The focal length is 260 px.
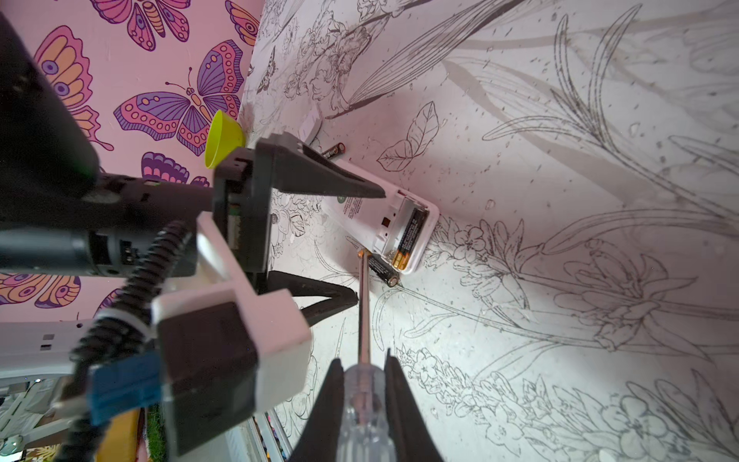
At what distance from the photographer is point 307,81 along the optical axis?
0.37 meters

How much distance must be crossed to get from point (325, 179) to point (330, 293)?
0.10 m

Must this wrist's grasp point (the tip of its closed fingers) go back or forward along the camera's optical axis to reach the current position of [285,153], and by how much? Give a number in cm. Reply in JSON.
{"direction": "forward", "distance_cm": 4.2}

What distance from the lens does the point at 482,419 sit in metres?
0.15

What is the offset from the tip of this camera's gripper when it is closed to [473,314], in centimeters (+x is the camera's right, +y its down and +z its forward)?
(7.0, 0.2, 6.7)

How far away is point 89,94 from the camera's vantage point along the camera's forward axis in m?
0.50

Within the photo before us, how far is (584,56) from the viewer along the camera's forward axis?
13.9 cm

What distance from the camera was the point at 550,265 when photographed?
5.39 inches

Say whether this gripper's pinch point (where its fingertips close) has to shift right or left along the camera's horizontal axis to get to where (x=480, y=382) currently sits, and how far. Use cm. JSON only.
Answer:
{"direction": "right", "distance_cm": 7.0}

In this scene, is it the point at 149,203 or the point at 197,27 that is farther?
the point at 197,27

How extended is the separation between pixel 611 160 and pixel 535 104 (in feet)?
0.16

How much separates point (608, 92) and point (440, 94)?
3.95 inches

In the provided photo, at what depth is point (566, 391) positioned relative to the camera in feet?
0.41

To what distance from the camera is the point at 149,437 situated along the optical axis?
2.024 ft

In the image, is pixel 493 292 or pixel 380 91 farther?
pixel 380 91

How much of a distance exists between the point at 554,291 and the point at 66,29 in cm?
79.0

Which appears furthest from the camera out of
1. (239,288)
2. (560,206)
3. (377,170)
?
(377,170)

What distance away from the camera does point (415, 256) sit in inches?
7.63

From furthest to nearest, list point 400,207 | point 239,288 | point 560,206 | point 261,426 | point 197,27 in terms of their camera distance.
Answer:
point 197,27 > point 261,426 > point 400,207 > point 560,206 > point 239,288

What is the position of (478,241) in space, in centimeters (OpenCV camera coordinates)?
(7.3, 1.0, 16.5)

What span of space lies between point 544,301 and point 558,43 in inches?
5.35

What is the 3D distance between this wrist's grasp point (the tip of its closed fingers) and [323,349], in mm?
185

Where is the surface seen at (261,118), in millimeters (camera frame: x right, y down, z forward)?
(-190, -185, 486)

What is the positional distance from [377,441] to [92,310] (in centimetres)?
83.7

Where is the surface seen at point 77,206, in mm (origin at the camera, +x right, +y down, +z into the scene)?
(-145, -9, 132)

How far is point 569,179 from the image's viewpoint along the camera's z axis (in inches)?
5.35
